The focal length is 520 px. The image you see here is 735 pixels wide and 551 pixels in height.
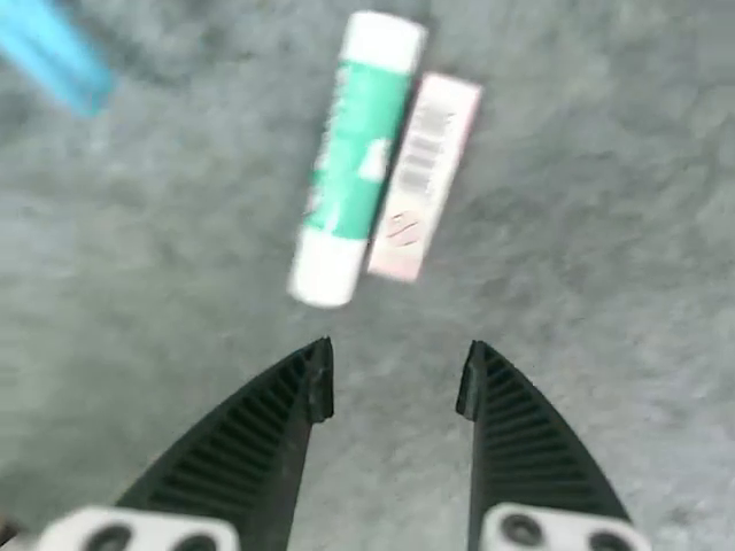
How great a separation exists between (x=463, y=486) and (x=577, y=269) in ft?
0.33

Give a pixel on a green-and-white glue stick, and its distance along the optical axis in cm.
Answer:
(350, 156), 15.2 cm

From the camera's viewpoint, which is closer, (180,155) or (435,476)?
(180,155)

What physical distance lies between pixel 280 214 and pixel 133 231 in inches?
1.84

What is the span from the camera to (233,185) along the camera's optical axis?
165 mm

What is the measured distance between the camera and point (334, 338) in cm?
18.6

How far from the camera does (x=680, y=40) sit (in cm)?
16.6

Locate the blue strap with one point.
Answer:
(52, 47)

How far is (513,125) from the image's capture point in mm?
169

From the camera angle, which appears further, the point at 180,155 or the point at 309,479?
the point at 309,479

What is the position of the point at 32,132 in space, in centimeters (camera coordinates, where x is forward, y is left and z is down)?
(15.4, 10.3, -4.3)

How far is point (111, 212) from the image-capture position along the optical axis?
164 millimetres

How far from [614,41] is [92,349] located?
0.20 meters

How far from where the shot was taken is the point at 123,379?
0.596 feet

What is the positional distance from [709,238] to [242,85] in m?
0.17

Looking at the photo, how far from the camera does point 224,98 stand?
0.16 m

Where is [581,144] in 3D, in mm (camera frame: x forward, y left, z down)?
(174, -68, -44)

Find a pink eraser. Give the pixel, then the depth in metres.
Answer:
[420,179], 0.158 metres

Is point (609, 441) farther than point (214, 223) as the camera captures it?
Yes

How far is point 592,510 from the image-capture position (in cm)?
8.0
